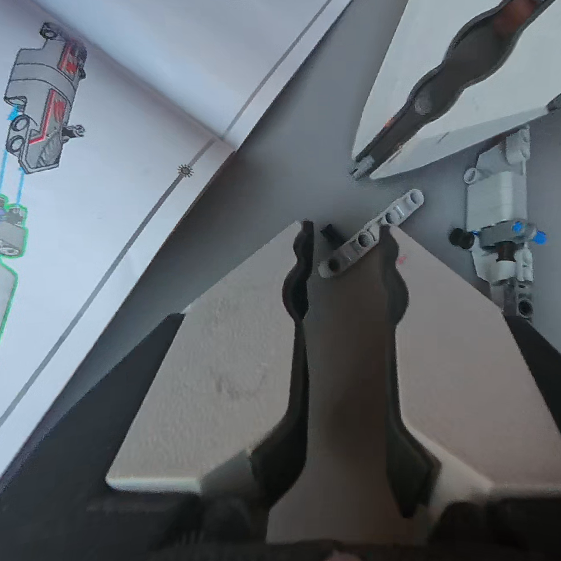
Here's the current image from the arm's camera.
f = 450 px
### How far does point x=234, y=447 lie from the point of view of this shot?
Roughly 71mm from the viewpoint.

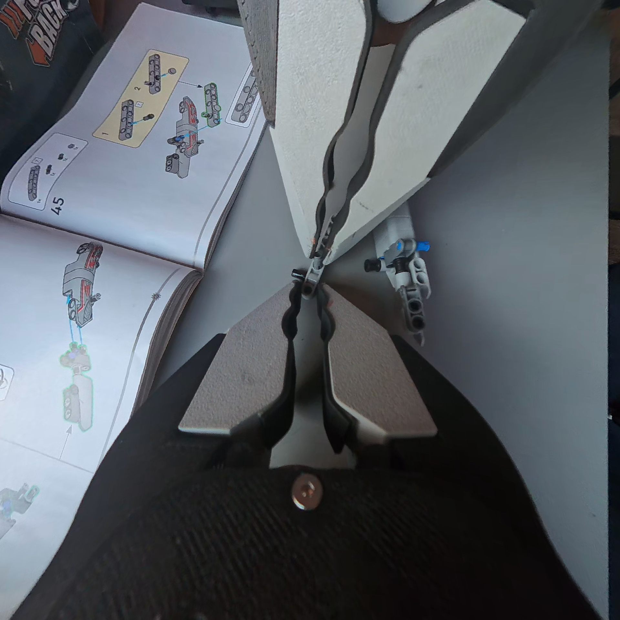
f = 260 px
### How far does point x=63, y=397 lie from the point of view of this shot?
Roughly 124mm from the viewpoint.

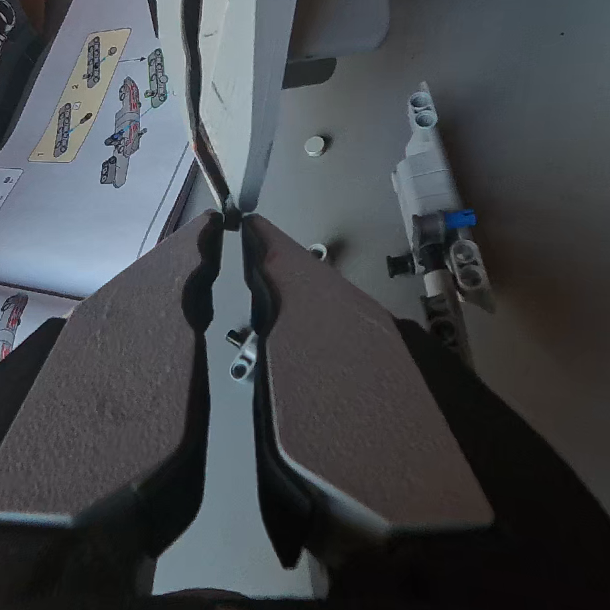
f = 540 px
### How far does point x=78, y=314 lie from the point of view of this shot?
Roughly 92mm from the viewpoint.

